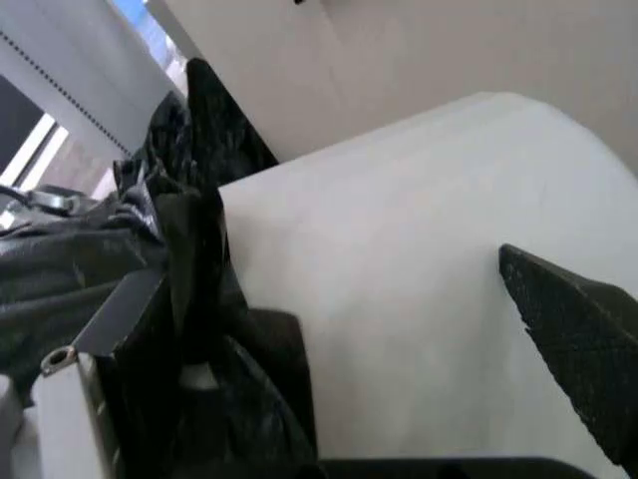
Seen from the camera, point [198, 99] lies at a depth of 90.0 centimetres.
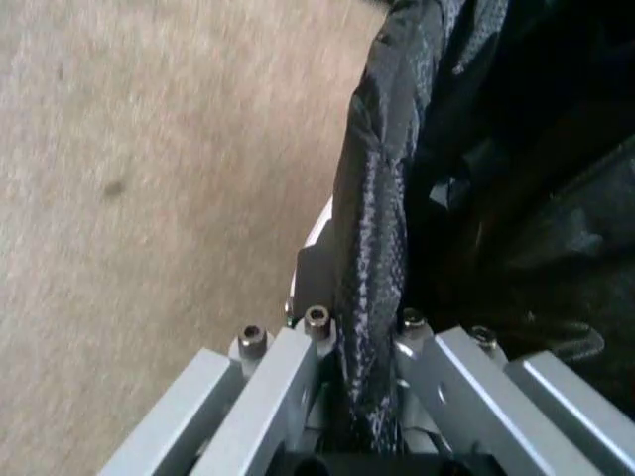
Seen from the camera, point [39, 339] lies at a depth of 28.5 centimetres.
